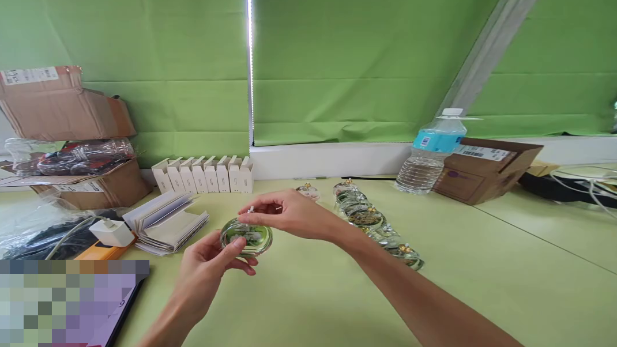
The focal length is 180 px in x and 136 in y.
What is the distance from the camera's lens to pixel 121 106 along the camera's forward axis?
361 millimetres

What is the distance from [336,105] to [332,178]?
343 mm

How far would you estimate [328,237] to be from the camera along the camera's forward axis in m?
0.224

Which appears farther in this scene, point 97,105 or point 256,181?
point 256,181

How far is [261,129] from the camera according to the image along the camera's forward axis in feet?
2.044

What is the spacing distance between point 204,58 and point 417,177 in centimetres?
75.6

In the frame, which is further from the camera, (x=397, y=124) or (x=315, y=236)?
(x=397, y=124)

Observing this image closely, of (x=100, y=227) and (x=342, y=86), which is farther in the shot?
(x=342, y=86)

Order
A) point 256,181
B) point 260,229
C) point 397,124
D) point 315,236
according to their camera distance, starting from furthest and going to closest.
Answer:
point 397,124, point 256,181, point 260,229, point 315,236

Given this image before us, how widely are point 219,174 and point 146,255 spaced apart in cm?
28.6

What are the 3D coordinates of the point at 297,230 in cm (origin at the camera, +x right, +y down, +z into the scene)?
(-1.4, 8.6, 22.2)

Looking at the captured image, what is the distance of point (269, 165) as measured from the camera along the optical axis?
59.7 cm

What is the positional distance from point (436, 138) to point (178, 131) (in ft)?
2.339

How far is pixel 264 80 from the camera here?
556 mm

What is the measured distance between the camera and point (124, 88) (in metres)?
0.372

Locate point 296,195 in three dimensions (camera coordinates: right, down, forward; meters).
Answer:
(-0.017, 0.035, 0.232)

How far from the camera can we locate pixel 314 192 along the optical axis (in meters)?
0.526

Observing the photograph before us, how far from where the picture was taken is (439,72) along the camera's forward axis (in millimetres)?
720

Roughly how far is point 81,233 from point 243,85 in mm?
591

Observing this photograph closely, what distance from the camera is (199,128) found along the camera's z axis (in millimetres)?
473

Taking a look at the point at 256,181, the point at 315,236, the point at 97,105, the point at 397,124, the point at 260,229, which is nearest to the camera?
the point at 315,236

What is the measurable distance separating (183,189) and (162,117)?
0.302 meters

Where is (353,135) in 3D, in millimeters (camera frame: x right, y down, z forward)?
(163, -196, 758)
